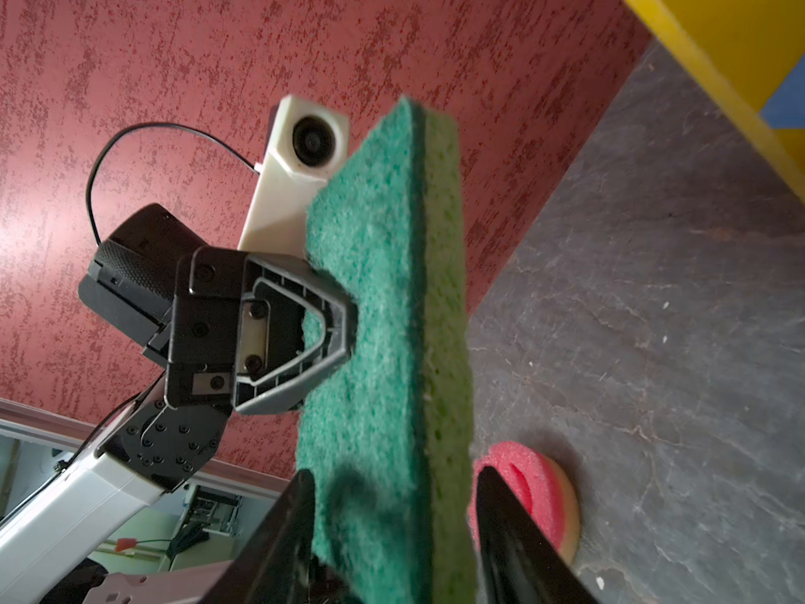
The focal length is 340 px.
Question: Would a gripper moving from the round red sponge located at (532,474) to the green sponge located at (388,418) need to go rightward in the frame?
Answer: no

Question: If the round red sponge located at (532,474) and the green sponge located at (388,418) were both pushed leftward across the camera's view, which of the green sponge located at (388,418) or the round red sponge located at (532,474) would be in the lead?
Answer: the green sponge

